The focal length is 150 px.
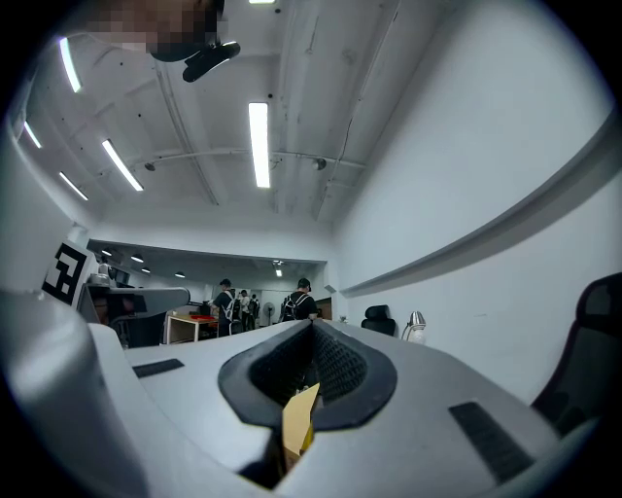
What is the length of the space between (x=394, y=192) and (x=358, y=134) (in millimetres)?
960

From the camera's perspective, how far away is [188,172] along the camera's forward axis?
7.926ft

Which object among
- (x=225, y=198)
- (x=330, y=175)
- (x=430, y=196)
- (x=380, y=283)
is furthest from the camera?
(x=225, y=198)

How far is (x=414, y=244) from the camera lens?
111.2cm

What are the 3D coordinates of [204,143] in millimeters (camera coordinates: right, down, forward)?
(-1863, -1812, 1885)

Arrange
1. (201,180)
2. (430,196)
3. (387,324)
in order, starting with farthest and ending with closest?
(201,180), (387,324), (430,196)

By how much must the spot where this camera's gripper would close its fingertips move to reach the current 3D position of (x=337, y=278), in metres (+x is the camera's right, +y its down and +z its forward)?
(0.534, 0.580, 2.847)

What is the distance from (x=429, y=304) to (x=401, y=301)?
354 millimetres

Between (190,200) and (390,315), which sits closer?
(390,315)

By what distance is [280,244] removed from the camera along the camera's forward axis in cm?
317.3

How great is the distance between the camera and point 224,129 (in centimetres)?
175.4

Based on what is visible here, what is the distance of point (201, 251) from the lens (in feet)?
9.196

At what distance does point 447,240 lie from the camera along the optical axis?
0.797 metres

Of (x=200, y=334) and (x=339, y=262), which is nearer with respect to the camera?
(x=339, y=262)

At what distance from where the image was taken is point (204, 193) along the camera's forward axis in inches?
120.25

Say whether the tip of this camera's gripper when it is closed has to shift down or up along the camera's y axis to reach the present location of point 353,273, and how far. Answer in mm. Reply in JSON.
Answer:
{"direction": "down", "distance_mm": 362}

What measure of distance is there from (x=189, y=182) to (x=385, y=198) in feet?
13.163

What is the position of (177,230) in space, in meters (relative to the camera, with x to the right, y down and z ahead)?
(-3.310, -0.439, 2.850)

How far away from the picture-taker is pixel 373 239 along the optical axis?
176.2cm

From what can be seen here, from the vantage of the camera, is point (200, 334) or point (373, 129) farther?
point (200, 334)

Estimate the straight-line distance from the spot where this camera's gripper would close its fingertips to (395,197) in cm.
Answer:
164.8

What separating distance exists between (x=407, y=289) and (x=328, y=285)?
5.929ft

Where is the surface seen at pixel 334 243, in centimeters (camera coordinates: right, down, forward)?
(51.9, -9.6, 331.5)

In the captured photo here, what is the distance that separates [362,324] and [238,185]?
11.336 ft

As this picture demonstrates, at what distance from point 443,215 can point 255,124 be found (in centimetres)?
195.8

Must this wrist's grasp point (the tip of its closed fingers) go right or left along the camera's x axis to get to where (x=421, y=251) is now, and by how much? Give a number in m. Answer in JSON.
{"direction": "right", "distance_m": 0.894}

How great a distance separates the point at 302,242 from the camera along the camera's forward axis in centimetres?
327.6
